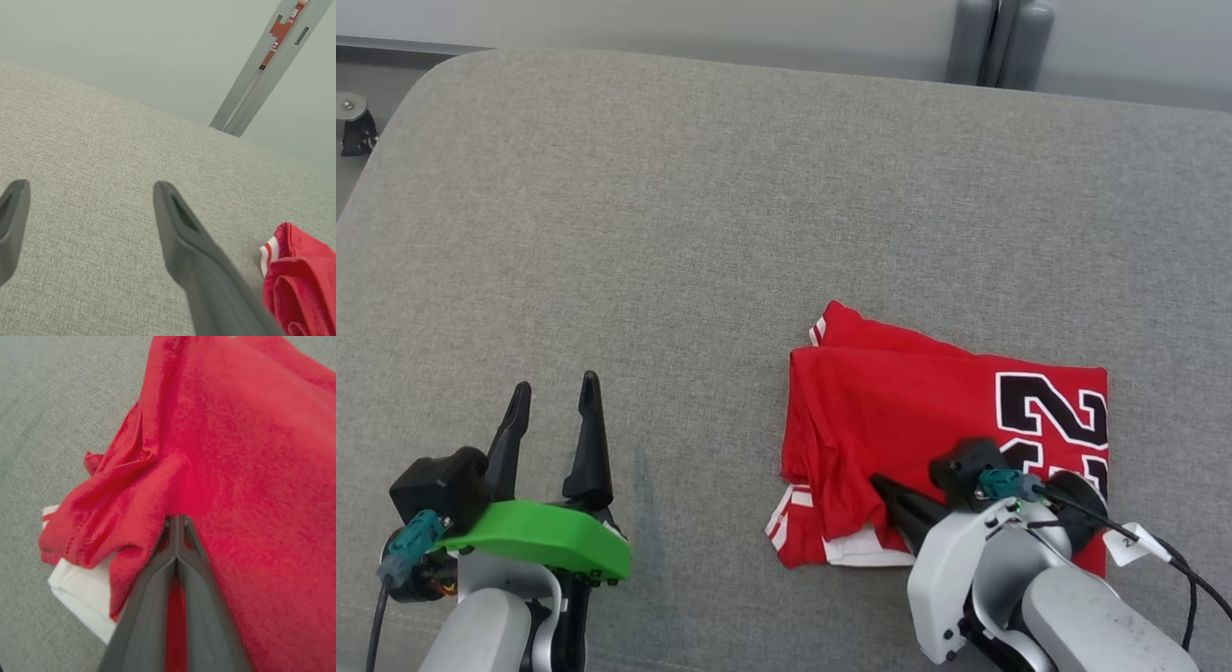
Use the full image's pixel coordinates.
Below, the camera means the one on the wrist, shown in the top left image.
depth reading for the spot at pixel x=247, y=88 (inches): 29
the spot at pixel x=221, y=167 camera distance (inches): 14
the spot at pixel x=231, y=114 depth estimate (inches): 31
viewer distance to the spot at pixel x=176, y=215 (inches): 4
